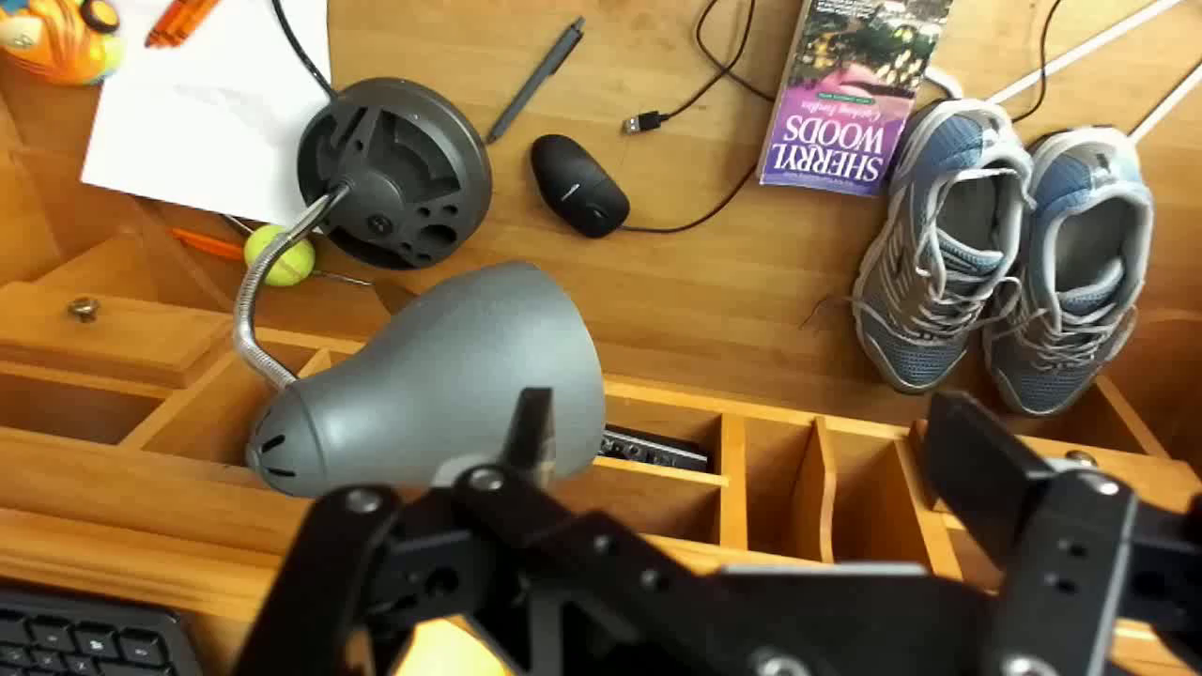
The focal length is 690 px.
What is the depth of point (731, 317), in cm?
69.4
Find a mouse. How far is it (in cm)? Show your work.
Pixel: (579, 184)
Opposite edges: (534, 142), (614, 230)
Size in pixels = sqrt((614 - 534)^2 + (230 - 142)^2) = 119 px
True size: about 10.7 cm
Distance from the camera = focal length * true size / size in pixels = 690 * 10.7 / 119 = 62.0 cm
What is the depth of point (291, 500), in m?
0.38
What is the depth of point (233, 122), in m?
0.64
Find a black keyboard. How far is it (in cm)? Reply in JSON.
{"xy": [89, 638], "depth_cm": 34.0}
